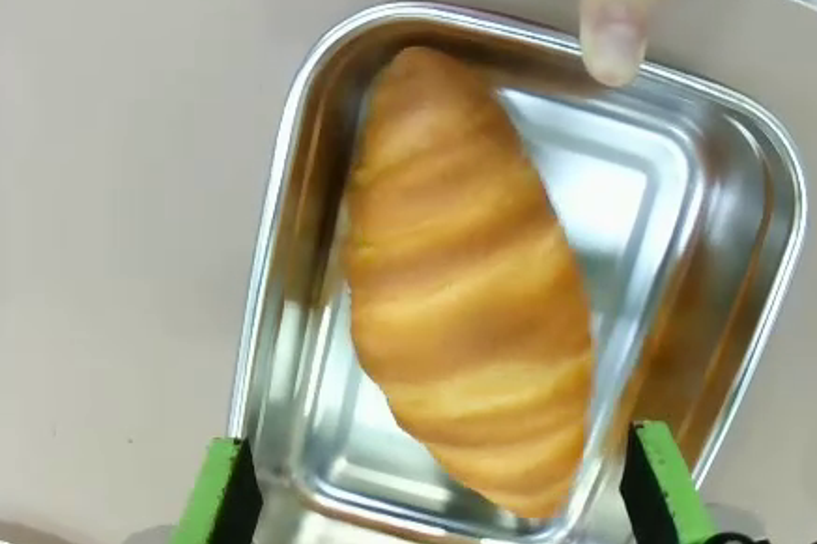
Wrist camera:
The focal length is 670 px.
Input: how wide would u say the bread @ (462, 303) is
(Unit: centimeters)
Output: 6.0 cm, roughly.
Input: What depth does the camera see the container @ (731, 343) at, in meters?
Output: 0.164 m or so.
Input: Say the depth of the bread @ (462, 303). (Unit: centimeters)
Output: The depth is 16.6 cm.
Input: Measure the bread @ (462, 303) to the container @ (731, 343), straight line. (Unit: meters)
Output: I'd say 0.073 m.
